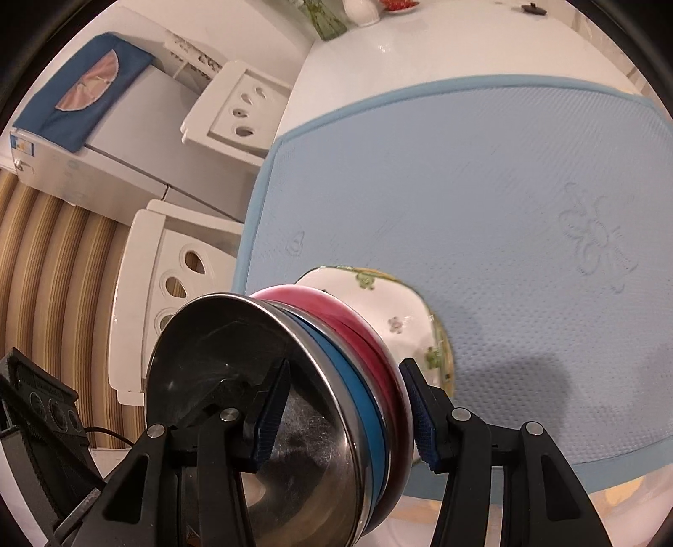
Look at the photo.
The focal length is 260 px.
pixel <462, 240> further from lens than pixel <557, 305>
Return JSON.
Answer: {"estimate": true}
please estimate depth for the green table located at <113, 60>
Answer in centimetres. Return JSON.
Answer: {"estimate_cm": null}
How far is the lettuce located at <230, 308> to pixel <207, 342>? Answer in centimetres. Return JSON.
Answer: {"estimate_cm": null}
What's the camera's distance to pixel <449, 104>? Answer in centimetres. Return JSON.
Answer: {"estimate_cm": 24}
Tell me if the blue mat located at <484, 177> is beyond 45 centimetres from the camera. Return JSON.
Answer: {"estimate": false}
